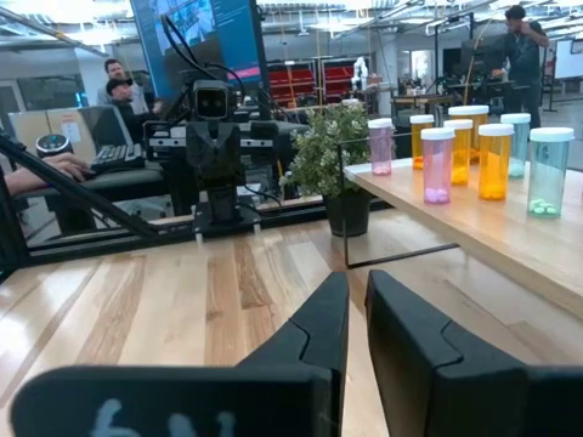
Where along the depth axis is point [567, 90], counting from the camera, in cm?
409.0
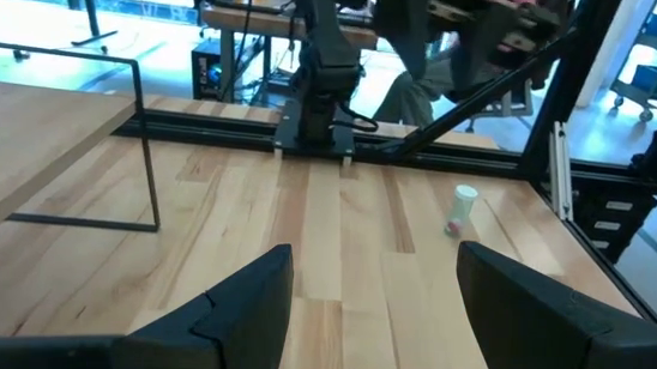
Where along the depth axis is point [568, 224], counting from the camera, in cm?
54.0
